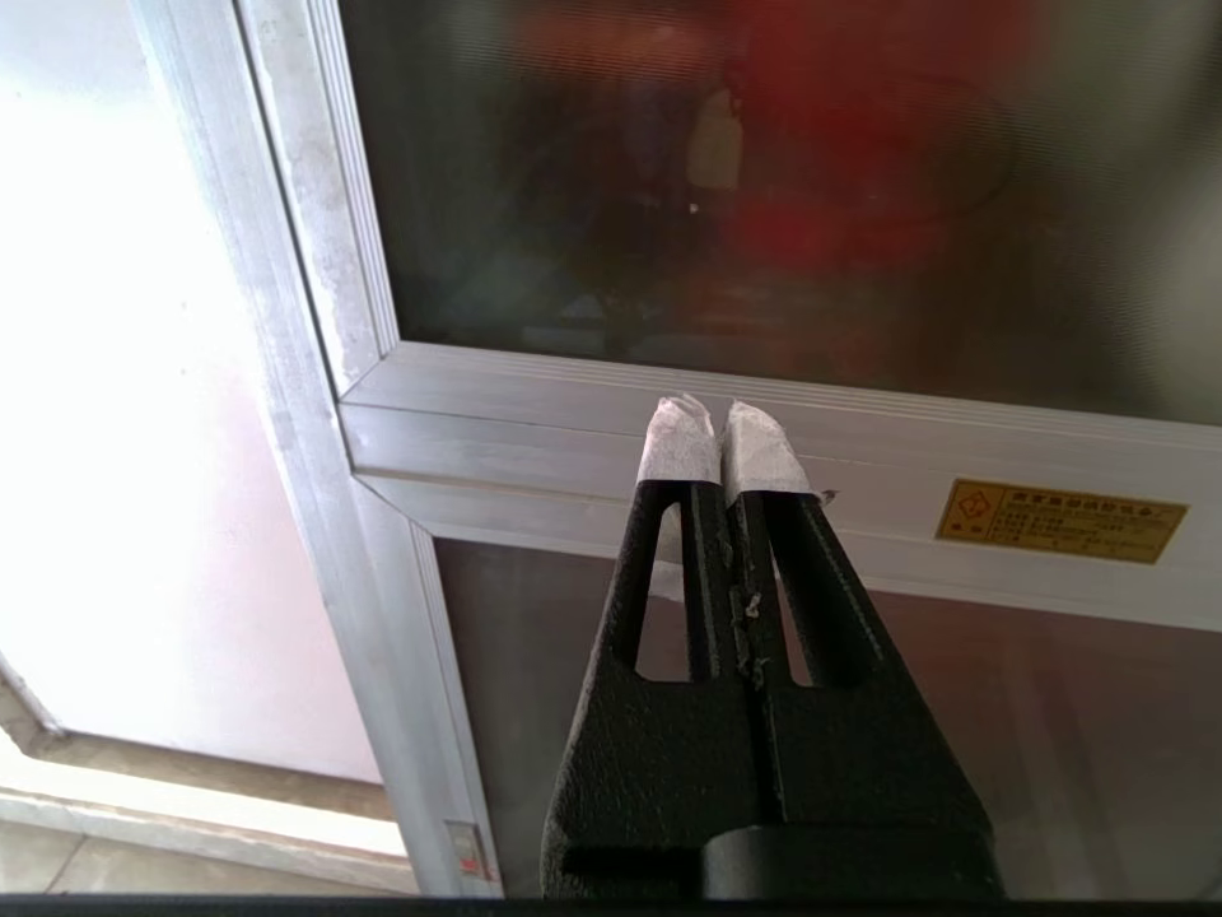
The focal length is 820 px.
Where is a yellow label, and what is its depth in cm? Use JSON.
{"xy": [1059, 518], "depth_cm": 32.2}
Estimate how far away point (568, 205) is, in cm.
28.0
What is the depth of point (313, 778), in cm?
100.1
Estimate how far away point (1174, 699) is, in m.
0.39
